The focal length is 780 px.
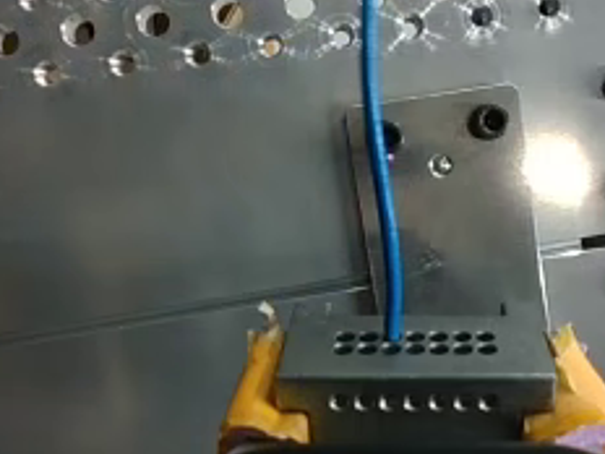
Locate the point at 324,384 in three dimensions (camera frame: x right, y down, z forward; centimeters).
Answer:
(0.3, 2.3, 11.6)

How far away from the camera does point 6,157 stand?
0.227 metres

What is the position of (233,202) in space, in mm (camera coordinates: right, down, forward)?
(-19, -7, 227)

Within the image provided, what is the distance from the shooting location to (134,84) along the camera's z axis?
22.5 cm

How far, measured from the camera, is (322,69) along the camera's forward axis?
0.734ft

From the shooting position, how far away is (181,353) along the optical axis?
23.1cm

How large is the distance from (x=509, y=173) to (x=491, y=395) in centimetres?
11.9

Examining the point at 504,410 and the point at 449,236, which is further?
the point at 449,236

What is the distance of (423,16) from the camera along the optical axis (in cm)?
22.2

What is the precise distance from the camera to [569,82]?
223 millimetres

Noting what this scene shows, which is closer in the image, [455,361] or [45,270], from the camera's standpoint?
[455,361]

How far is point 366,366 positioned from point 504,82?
13.3 cm

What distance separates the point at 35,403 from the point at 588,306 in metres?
0.163

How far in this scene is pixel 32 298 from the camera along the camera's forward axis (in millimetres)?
230

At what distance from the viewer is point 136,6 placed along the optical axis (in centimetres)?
22.3

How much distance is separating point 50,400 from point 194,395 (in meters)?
0.039

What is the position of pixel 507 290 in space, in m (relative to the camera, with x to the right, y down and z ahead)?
(0.060, 0.019, 0.224)

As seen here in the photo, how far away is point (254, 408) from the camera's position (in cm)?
11.7

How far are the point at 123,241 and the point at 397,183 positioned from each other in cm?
7.8

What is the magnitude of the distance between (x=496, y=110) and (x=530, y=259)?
0.145 ft

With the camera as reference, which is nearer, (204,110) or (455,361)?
(455,361)
